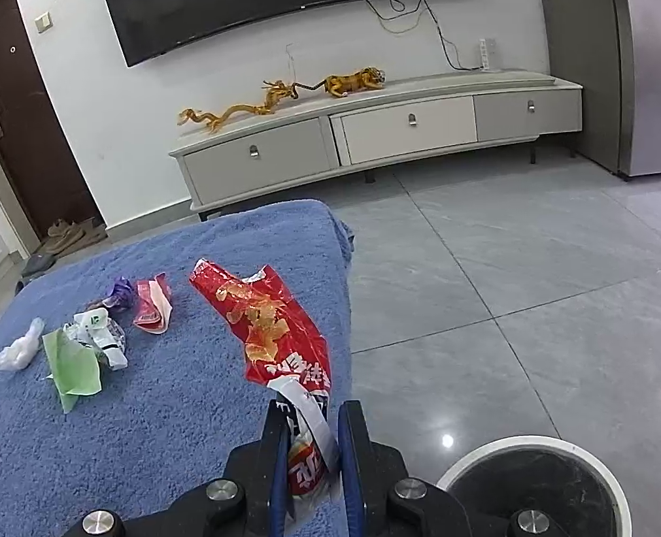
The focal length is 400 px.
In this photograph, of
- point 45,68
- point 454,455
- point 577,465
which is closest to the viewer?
point 577,465

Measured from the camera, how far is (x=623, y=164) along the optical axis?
54.74 inches

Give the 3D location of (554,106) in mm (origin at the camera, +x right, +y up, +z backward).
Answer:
(1015, 761, -1525)

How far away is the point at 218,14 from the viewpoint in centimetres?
140.7

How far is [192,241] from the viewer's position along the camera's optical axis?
53.3 cm

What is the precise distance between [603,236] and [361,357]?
93.4 cm

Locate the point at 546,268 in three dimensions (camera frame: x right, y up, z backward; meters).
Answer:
(0.640, 0.015, -1.071)

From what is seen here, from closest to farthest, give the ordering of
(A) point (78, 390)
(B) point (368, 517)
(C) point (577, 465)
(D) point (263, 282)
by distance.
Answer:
(B) point (368, 517) → (D) point (263, 282) → (A) point (78, 390) → (C) point (577, 465)

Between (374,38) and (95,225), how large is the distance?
1.933 meters

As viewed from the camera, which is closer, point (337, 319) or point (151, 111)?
point (337, 319)

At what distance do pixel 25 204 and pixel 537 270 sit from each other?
3.177 meters

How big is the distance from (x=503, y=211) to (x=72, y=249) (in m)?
2.297

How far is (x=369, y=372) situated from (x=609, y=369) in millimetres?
577

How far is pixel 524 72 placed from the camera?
64.92 inches

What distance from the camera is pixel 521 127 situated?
1.581m

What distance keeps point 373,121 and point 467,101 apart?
1.358ft

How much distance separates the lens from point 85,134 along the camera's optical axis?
64.87 inches

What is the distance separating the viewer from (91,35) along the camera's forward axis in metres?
1.388

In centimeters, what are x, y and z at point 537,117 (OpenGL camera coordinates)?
(92.8, 70.0, -155.6)

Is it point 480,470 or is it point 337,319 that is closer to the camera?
point 337,319

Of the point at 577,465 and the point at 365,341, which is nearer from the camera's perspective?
the point at 577,465

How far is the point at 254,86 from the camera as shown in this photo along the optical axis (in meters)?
1.653

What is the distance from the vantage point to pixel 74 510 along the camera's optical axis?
22.1cm
